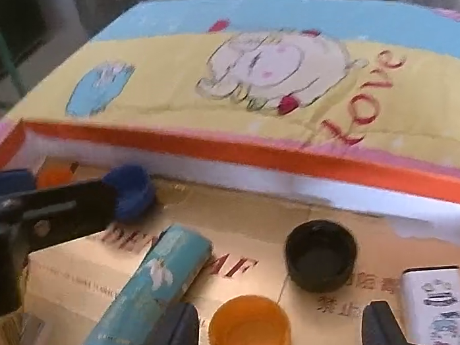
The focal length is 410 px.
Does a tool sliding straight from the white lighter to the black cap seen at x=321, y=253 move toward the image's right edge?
no
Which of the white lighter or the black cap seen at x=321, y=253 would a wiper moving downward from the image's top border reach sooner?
the black cap
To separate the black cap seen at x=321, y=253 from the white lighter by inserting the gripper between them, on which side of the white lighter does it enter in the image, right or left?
left
